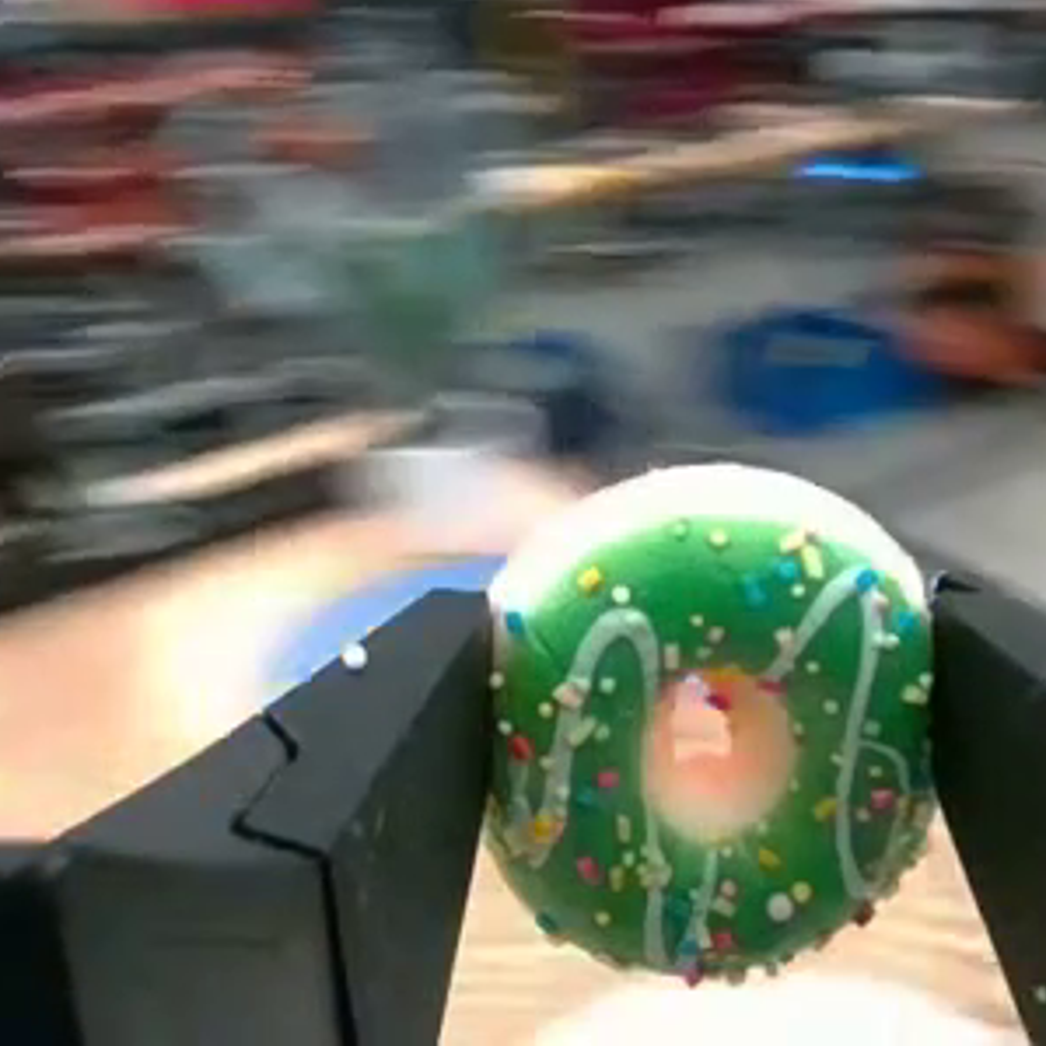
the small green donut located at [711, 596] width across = 4 centimetres
